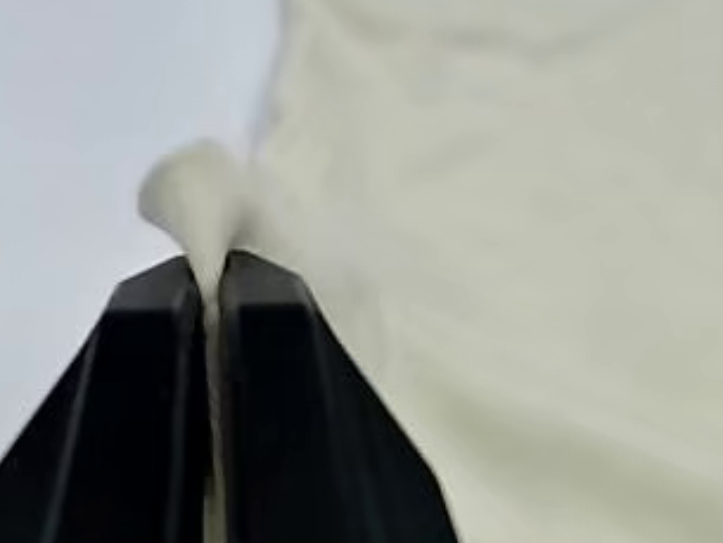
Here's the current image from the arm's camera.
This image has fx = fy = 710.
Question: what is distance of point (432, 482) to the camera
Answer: 0.065 metres

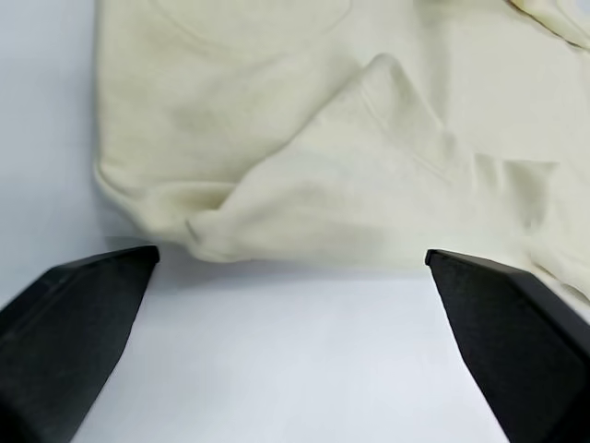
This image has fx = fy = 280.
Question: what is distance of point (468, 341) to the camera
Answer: 0.078 metres

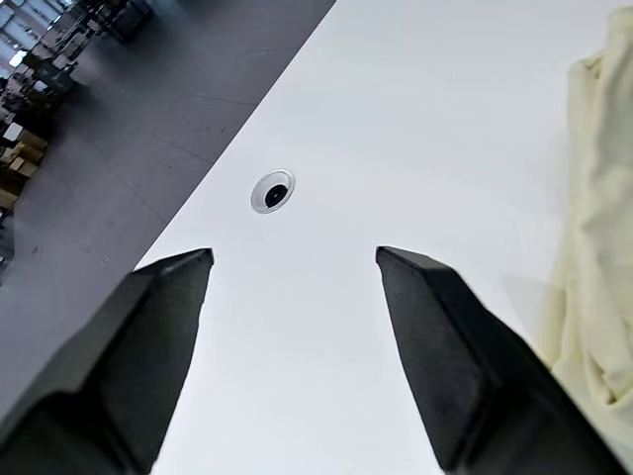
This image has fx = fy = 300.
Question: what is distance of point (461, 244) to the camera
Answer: 0.232 metres

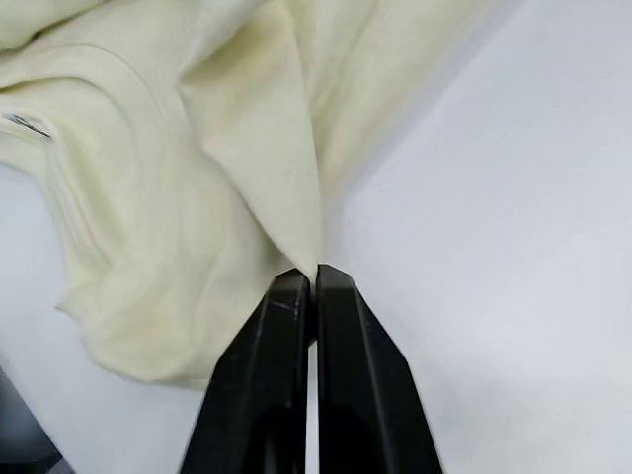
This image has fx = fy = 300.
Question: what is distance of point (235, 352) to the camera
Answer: 0.063 metres

